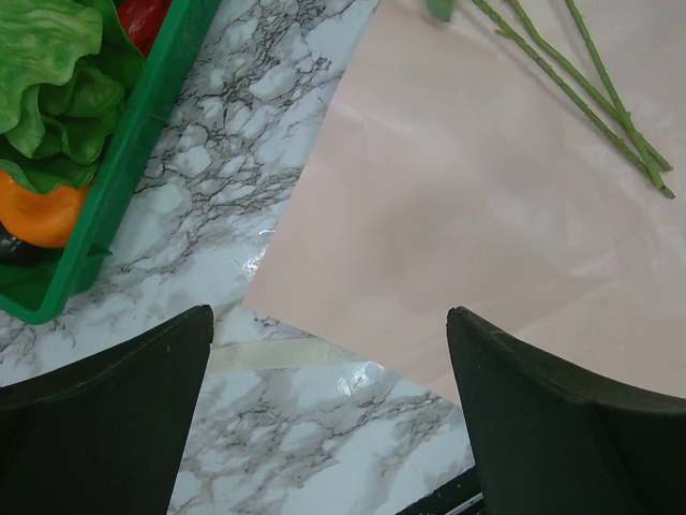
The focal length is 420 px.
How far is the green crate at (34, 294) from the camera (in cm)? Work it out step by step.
True size ≈ 27.2 cm
Edge pixels: (19, 316), (208, 27)
Apparent size = √((208 − 19)² + (316 − 27)²) = 345 px
Depth = focal length × true size / apparent size = 420 × 27.2 / 345 = 33.1 cm
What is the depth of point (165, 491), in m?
0.112
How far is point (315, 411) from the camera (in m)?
0.376
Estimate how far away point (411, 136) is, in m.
0.337
